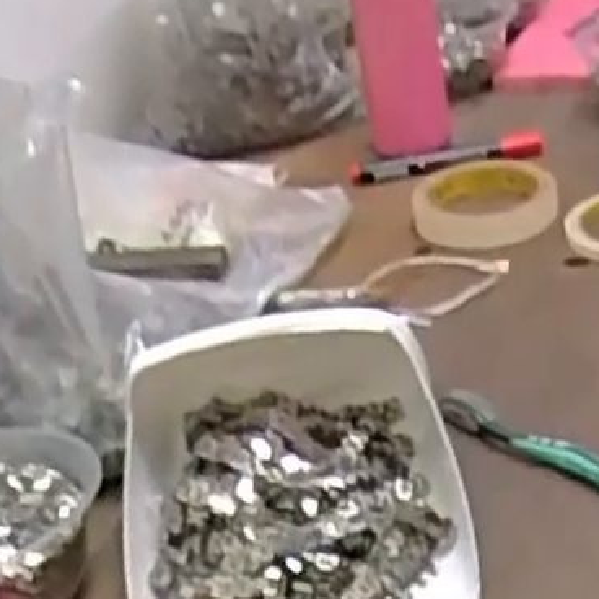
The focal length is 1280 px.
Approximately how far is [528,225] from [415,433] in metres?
0.255

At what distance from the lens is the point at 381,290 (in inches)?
31.24

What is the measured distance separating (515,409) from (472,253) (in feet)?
0.658

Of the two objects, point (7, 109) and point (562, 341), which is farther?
point (562, 341)

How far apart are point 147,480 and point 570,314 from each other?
27.8cm

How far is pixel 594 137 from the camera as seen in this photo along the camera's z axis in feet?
3.282

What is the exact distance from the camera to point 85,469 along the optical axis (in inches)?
24.31

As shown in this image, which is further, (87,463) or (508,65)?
(508,65)

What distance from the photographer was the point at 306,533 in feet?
1.843

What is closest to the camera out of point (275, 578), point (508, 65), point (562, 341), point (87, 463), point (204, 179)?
point (275, 578)

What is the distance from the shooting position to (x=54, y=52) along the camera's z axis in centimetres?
101.4

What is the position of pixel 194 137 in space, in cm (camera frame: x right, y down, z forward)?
(-8.5, -13.1, 104.5)

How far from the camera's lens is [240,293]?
2.633ft

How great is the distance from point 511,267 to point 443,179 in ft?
0.403

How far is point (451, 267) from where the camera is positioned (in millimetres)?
816

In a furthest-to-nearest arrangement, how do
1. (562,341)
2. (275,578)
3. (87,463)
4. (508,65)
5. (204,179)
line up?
(508,65) → (204,179) → (562,341) → (87,463) → (275,578)

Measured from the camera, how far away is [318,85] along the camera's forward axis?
3.454 feet

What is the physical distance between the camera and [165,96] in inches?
40.85

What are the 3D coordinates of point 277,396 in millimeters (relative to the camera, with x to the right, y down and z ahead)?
(-11, 49, 651)

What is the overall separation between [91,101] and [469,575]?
598mm

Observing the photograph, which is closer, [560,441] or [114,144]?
[560,441]

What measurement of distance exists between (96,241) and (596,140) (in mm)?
394

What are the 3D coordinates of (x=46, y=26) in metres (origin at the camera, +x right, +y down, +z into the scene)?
(-0.195, -0.210, 0.997)
